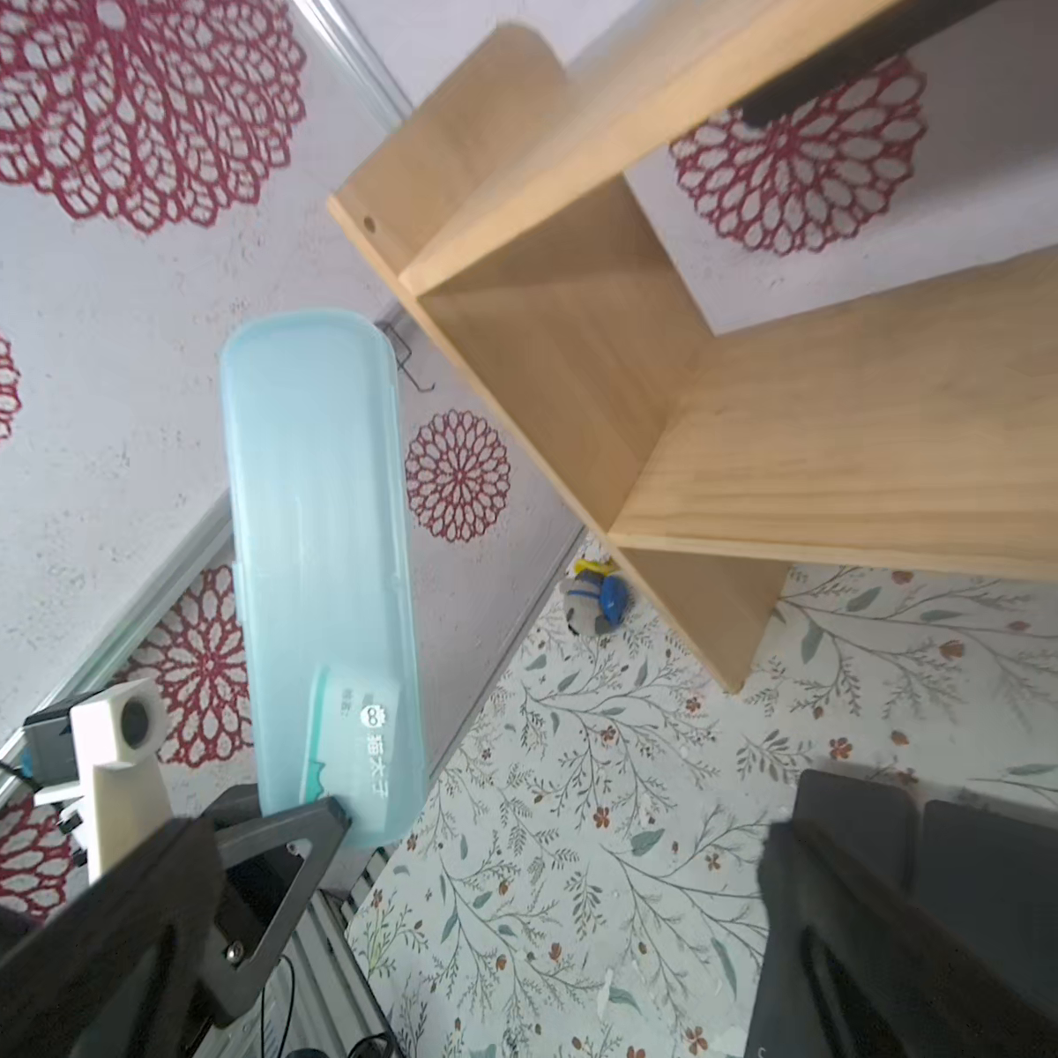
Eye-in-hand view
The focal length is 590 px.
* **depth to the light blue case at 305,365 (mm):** 252
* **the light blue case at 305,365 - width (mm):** 77
